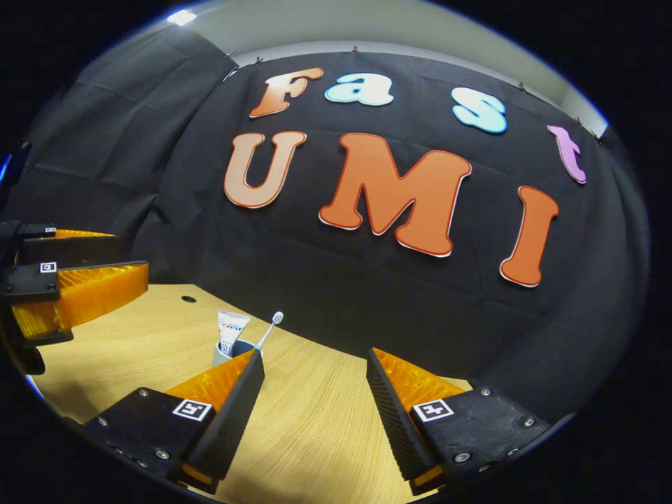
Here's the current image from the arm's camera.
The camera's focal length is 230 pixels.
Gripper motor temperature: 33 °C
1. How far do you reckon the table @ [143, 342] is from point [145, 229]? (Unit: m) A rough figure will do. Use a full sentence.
The straight-line distance between the table @ [143, 342] and point [145, 229] is 0.50 metres.
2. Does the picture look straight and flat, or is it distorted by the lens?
It's strongly distorted by a fisheye lens, with dark, rounded edges.
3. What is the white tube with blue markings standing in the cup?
A tube of toothpaste
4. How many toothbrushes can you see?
Just one
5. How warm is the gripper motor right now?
The gripper motor is at 33 °C.
